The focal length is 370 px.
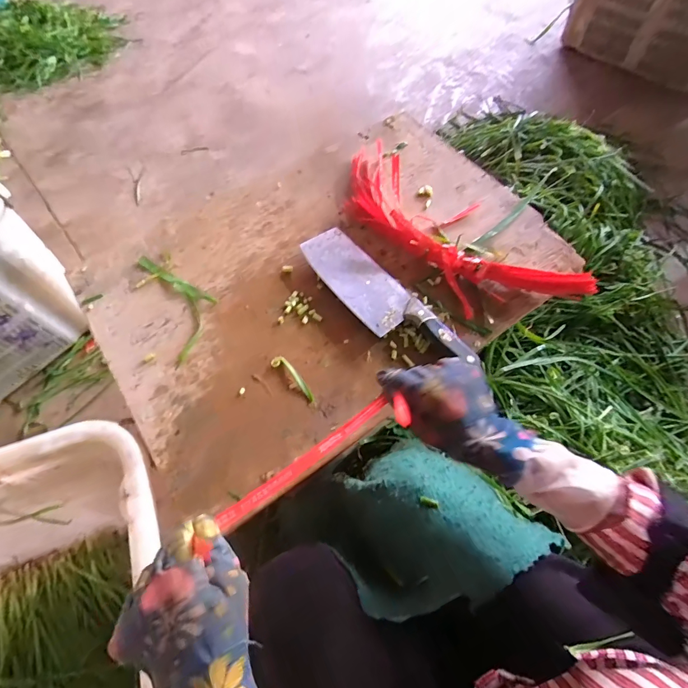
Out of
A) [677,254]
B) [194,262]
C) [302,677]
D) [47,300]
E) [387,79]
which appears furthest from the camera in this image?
[387,79]

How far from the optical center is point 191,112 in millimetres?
1341

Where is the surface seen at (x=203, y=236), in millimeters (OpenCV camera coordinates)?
(-210, -160, 556)

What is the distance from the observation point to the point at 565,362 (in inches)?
30.35

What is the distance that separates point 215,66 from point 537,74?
125.5 cm

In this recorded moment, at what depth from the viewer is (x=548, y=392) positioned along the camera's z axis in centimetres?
65.3

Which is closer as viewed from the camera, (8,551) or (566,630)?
(566,630)

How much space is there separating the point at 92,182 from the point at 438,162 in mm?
1110

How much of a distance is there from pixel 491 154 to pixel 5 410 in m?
1.264

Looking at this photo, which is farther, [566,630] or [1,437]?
[1,437]

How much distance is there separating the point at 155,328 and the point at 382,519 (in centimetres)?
36.4

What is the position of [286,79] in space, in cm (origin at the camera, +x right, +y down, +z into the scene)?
(-23.1, -106.5, 150.3)

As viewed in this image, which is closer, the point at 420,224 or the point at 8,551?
the point at 420,224

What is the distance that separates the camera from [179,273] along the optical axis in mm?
525

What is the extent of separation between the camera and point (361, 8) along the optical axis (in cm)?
179.0

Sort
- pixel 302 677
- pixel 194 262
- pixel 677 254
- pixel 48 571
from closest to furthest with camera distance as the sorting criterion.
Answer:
pixel 302 677, pixel 194 262, pixel 48 571, pixel 677 254

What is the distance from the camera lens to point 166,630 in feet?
0.786

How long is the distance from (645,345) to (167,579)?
0.999 meters

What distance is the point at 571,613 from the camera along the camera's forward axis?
34.8cm

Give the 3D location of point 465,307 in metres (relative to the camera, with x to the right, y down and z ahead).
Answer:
(0.161, -0.049, 0.497)

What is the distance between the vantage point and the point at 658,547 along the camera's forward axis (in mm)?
285

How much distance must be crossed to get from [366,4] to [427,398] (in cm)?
222.6

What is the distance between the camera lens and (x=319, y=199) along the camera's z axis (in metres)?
0.590
